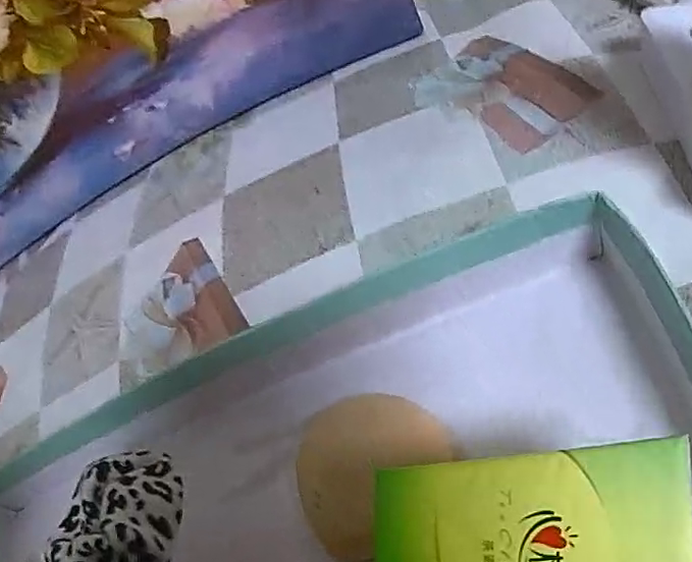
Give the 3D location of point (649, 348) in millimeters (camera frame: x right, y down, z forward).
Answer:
(90, 19, 171)

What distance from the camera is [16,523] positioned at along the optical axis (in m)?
0.26

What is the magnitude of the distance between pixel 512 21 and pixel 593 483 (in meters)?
0.28

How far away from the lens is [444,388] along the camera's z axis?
196mm

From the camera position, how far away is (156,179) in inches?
14.16

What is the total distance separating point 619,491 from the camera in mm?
97

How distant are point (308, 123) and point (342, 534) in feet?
0.71

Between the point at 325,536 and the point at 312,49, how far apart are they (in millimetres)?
263

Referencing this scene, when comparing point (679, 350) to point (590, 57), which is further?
point (590, 57)

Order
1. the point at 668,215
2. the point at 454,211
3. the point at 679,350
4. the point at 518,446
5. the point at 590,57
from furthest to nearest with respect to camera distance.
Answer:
the point at 590,57 > the point at 454,211 > the point at 668,215 > the point at 518,446 > the point at 679,350

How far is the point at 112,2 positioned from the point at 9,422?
0.747ft

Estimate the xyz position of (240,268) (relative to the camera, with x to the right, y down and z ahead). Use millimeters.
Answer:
(-47, -7, 273)

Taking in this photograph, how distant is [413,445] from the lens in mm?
173

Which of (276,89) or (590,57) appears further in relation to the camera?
(276,89)

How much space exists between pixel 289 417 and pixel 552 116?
0.16 meters

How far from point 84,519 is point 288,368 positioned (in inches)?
3.66

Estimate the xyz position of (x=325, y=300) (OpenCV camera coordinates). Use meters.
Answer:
(-0.007, 0.006, 0.205)

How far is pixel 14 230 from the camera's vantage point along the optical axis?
39.4 cm

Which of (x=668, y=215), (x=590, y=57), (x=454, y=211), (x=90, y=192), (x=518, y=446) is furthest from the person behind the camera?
(x=90, y=192)

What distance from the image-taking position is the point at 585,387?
17.6 cm

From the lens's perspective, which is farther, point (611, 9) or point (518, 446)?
point (611, 9)

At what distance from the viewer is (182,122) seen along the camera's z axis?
0.36 meters

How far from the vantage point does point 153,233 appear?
322 mm
